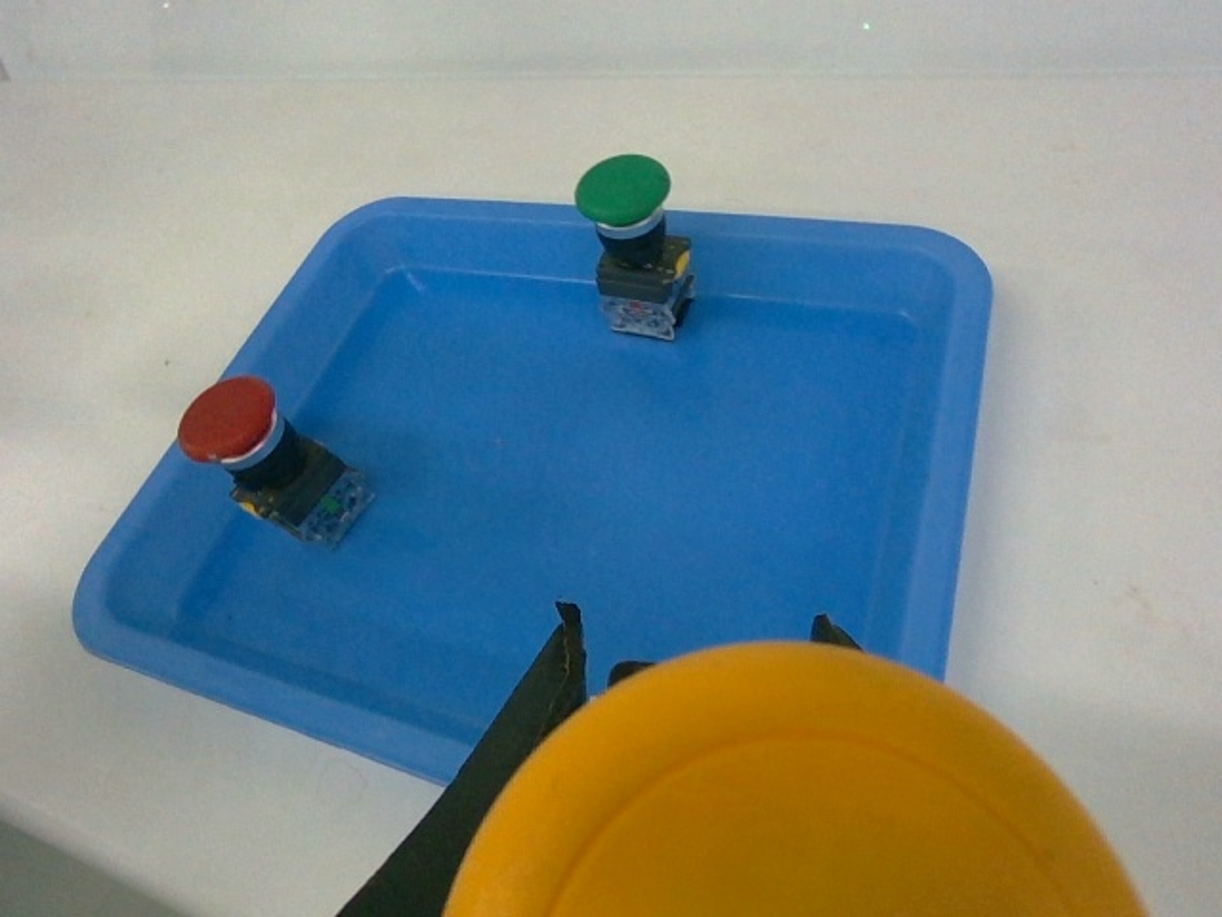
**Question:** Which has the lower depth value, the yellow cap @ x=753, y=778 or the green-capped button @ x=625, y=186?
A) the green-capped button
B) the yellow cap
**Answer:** B

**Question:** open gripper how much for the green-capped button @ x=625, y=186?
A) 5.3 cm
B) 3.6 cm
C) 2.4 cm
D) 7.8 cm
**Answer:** B

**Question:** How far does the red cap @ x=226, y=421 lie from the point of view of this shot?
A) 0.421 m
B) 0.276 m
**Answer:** B

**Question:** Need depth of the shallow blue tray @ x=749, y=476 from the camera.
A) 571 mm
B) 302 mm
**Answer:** B

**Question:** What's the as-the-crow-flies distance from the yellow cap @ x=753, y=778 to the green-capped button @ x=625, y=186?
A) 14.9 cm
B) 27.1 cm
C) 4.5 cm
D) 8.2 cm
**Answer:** B

